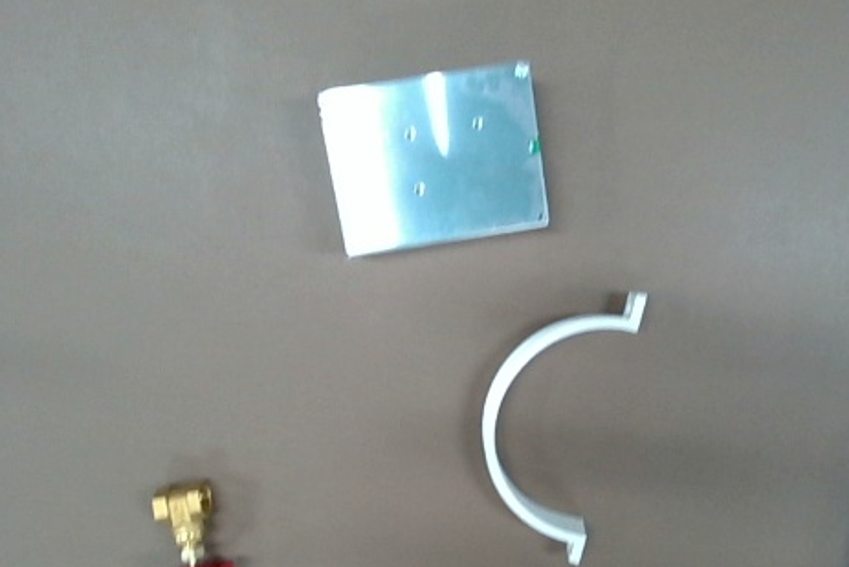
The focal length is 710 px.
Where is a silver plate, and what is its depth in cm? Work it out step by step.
Position in the image: (435, 162)
Opposite edges: (331, 173), (538, 142)
Apparent size = sqrt((538 - 331)^2 + (173 - 142)^2) = 209 px
True size: about 12.9 cm
Depth = focal length * true size / apparent size = 710 * 12.9 / 209 = 43.8 cm
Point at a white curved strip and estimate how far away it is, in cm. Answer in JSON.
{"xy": [562, 527], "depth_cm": 51.7}
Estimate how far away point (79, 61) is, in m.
0.45
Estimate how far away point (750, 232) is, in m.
0.50
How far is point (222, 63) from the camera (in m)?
0.46
